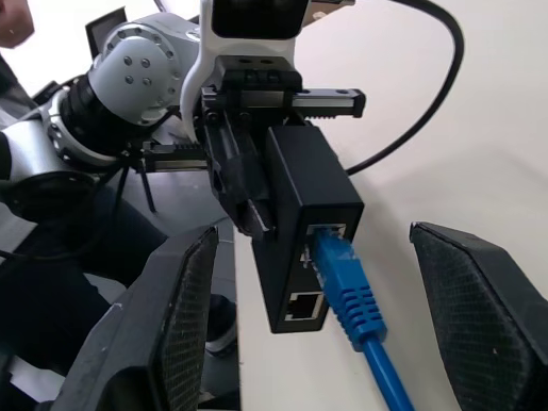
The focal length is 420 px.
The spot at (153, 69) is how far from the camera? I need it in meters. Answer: ~0.262 m
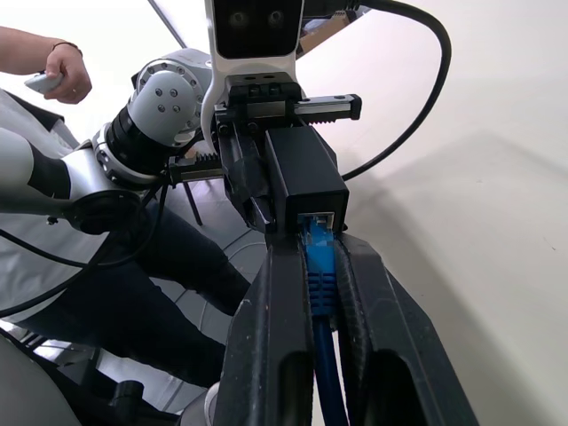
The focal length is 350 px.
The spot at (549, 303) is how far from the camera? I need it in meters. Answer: ~0.173 m
